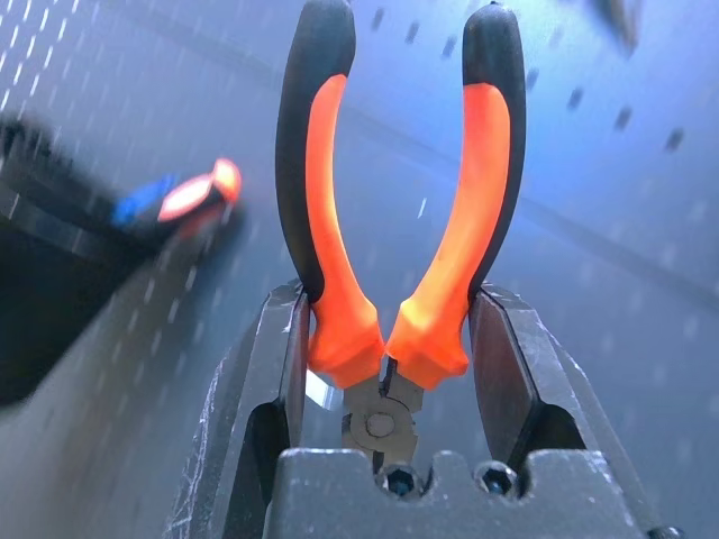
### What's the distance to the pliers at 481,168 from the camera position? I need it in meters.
Its depth is about 0.112 m.

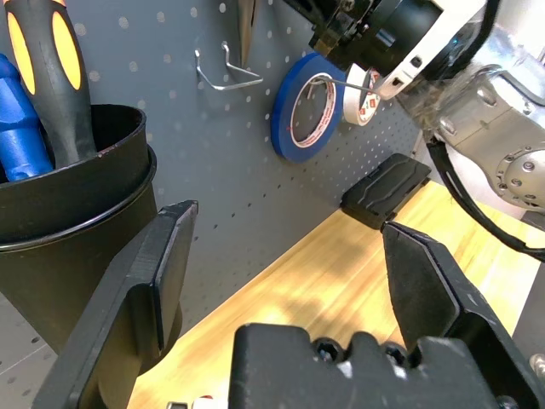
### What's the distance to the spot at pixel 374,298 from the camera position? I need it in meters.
Its depth is about 0.426 m.

